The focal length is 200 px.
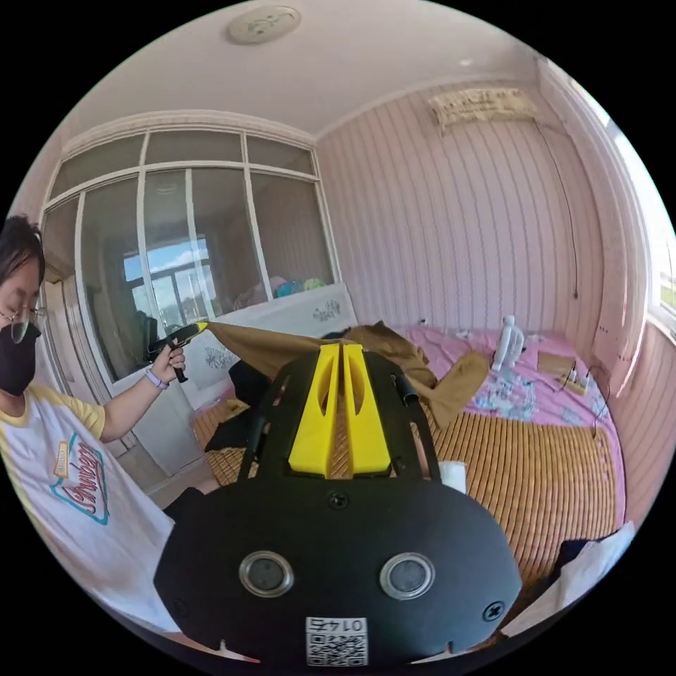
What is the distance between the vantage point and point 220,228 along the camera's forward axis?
1.28 meters

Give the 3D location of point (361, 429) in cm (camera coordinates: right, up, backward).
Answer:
(0.8, -3.1, -6.8)

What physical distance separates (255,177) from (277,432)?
214.2 cm

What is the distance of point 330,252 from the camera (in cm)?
211.2

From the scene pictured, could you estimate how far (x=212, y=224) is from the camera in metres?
1.22

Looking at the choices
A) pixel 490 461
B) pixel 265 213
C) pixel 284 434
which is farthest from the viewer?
pixel 265 213

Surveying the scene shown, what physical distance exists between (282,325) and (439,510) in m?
1.86

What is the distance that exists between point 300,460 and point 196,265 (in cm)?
174.6

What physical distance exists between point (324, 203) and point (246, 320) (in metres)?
1.52

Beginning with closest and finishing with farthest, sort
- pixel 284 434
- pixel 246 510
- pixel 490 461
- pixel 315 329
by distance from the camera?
1. pixel 246 510
2. pixel 284 434
3. pixel 490 461
4. pixel 315 329

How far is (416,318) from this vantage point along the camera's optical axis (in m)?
1.94

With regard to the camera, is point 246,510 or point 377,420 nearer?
point 246,510

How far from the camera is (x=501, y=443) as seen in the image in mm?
567

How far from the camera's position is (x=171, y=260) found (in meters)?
1.07

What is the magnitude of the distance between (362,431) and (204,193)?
1935mm

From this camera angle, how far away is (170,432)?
48.70 inches

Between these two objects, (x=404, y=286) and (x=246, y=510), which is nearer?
(x=246, y=510)

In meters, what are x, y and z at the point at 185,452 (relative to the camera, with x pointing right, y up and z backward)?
(-1.412, -0.986, -1.321)

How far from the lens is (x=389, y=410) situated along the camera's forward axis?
0.07m

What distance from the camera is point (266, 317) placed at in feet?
5.58

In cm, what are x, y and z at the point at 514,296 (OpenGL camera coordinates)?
(142.6, 39.0, -120.2)

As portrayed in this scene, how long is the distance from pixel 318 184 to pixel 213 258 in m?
1.39

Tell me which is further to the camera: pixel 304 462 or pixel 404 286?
pixel 404 286
